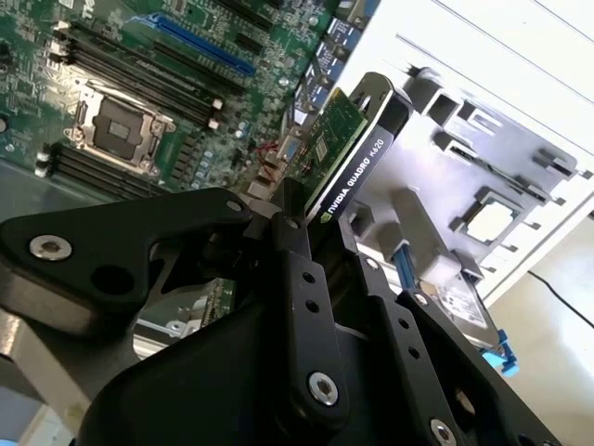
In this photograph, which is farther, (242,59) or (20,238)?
(242,59)

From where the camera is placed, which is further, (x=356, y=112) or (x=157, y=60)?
(x=157, y=60)

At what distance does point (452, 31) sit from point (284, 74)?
0.543 feet

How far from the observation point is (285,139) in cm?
27.3

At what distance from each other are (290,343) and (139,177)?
381 millimetres

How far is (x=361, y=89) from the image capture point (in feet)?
0.454

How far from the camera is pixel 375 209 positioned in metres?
0.441

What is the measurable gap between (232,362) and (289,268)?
0.093 feet

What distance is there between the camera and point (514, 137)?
1.288 ft

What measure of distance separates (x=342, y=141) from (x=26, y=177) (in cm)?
40.1

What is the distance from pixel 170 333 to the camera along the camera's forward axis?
0.320 m

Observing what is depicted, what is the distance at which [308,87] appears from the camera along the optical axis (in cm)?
28.3

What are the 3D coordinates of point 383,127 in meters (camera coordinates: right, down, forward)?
(0.029, -0.032, 0.123)

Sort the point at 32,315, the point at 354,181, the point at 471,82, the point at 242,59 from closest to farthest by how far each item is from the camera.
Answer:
the point at 32,315
the point at 354,181
the point at 242,59
the point at 471,82

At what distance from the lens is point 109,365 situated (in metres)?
0.063

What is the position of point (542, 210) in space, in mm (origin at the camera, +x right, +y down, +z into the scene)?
(303, -15, 446)

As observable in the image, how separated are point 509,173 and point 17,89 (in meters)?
0.523

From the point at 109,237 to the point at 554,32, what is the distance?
43.7cm

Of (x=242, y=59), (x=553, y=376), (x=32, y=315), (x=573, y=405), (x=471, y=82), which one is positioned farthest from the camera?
(x=573, y=405)

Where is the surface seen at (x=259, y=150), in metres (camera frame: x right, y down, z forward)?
(-0.038, -0.075, 0.384)

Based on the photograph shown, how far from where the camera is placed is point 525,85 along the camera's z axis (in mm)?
372

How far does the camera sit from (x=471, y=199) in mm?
431

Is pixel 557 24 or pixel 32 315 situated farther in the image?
pixel 557 24
